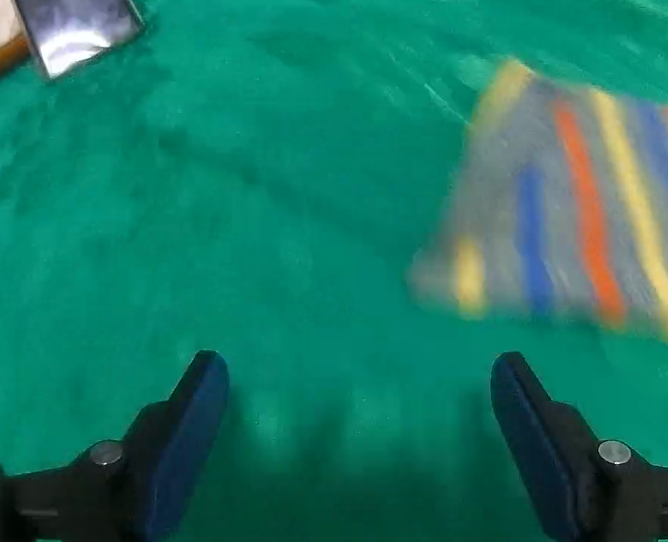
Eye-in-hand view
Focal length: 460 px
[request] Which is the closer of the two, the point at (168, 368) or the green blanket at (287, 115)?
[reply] point at (168, 368)
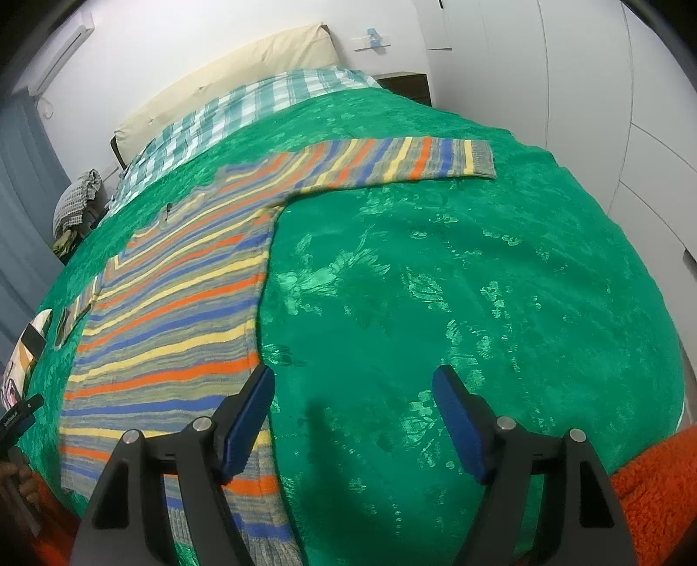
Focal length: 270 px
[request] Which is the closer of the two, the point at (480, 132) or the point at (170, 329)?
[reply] point at (170, 329)
